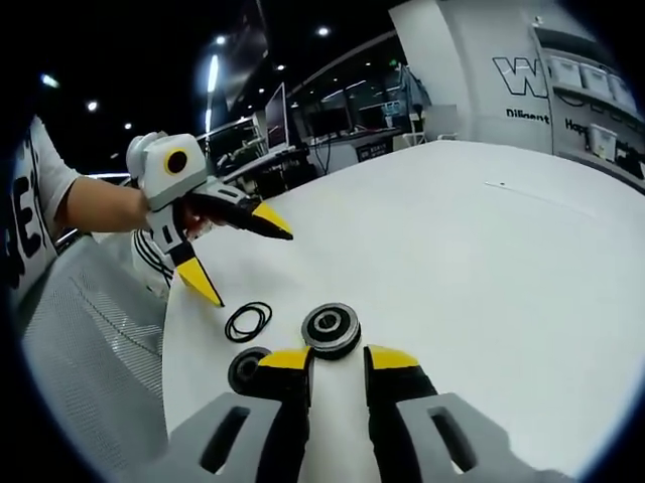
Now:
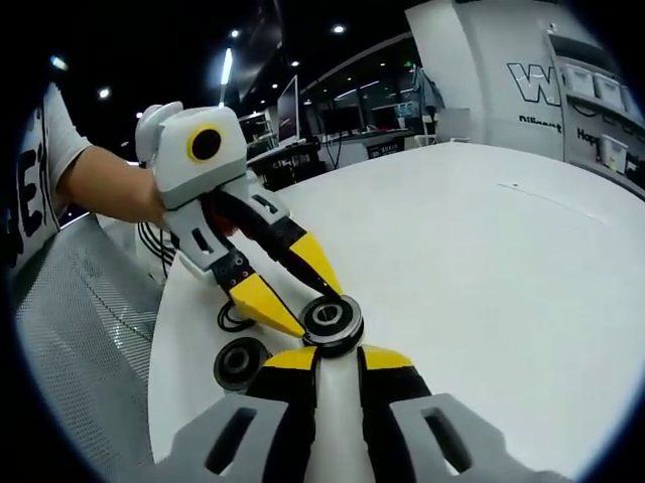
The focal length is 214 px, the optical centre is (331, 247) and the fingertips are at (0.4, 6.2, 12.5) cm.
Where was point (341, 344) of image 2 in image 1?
[341, 348]
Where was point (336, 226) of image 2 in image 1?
[328, 234]
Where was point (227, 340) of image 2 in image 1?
[237, 351]
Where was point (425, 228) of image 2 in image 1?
[415, 233]
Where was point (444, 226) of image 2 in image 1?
[434, 230]
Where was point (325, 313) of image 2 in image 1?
[325, 321]
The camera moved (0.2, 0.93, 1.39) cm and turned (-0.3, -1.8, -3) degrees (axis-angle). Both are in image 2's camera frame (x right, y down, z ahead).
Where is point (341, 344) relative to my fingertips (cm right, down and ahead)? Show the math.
Same point in image 1: (341, 348)
Lens distortion: small
Corrected for the turn = (341, 348) rotated by (0.3, 1.8, 3) degrees = (342, 347)
Disparity in y = 347 − 344 = 3 px, too small to triangulate
Depth by eye ≈ 11.6 cm
Right of the camera ≈ 0.6 cm
Down from the camera ≈ 5.7 cm
Offset = (right, down, depth) − fingertips = (0.6, 5.7, 11.6) − (0.4, 6.2, 12.5) = (0.2, -0.5, -0.9) cm
Between the fingers? yes
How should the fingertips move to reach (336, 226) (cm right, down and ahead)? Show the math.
Same point in image 1: (328, 234)
Lens distortion: small
Corrected for the turn = (328, 234) rotated by (0.3, 1.8, 3) degrees = (335, 233)
Disparity in y = 233 − 226 = 7 px, too small to triangulate
Depth by eye ≈ 28.0 cm
Right of the camera = (x − centre x) × depth / focal length = (336 − 331) × 28.0 / 214 = 0.7 cm
Down from the camera = (y − centre y) × depth / focal length = (226 − 247) × 28.0 / 214 = -2.7 cm
Offset = (right, down, depth) − fingertips = (0.7, -2.7, 28.0) − (0.4, 6.2, 12.5) = (0.3, -8.9, 15.5) cm
Between the fingers? no
